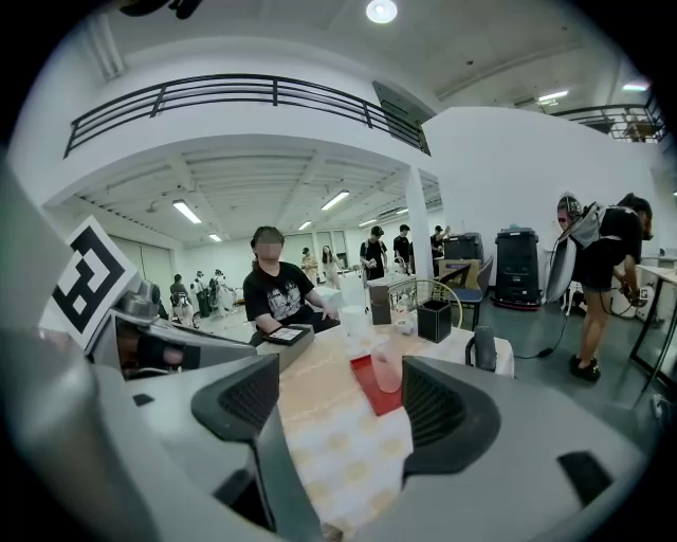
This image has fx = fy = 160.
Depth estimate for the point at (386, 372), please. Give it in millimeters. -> Maybe 310 millimeters.
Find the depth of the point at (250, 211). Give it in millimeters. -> Depth: 3557 millimeters.
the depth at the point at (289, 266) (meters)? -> It's about 1.118 meters away.
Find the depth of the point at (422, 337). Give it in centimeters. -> Depth: 50.1 centimeters.
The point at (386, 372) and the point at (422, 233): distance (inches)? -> Estimated: 105.4 inches.
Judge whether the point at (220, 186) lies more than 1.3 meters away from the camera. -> yes
